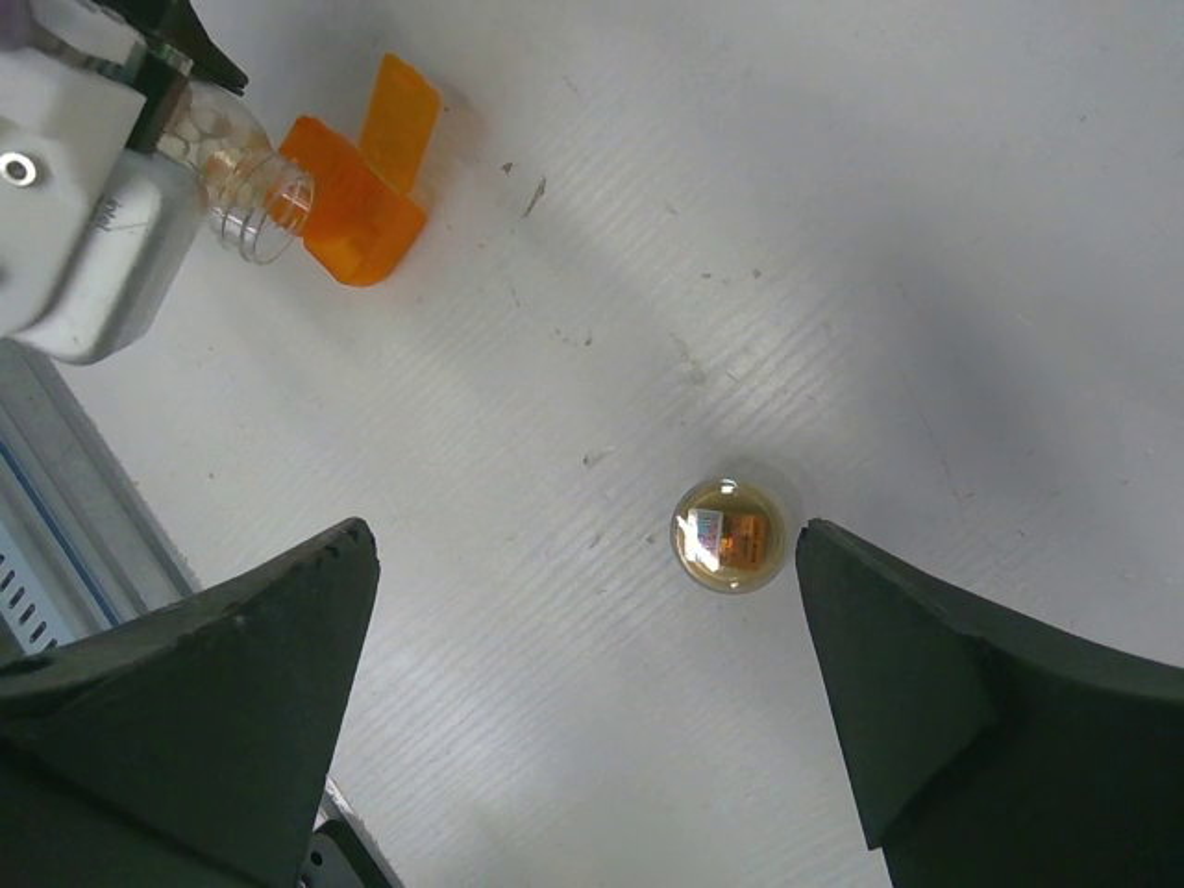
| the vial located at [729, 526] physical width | 3.7 cm |
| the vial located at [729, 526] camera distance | 23.4 cm |
